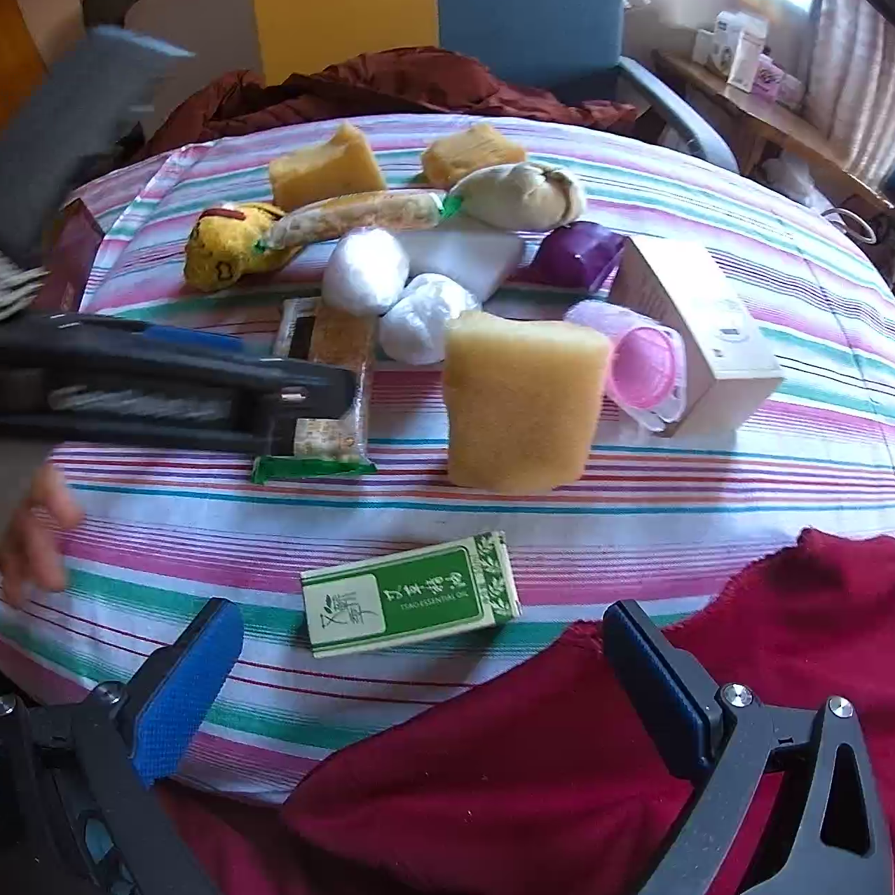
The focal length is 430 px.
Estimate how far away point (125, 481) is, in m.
0.188
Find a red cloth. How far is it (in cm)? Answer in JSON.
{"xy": [534, 782], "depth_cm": 12.1}
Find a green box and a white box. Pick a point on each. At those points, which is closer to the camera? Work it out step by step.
Green box: at (456, 586), depth ≈ 13.7 cm
White box: at (674, 282), depth ≈ 16.4 cm
Comparison: 13.7 < 16.4
Closer: green box
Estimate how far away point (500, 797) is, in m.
0.120
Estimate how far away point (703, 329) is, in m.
0.153
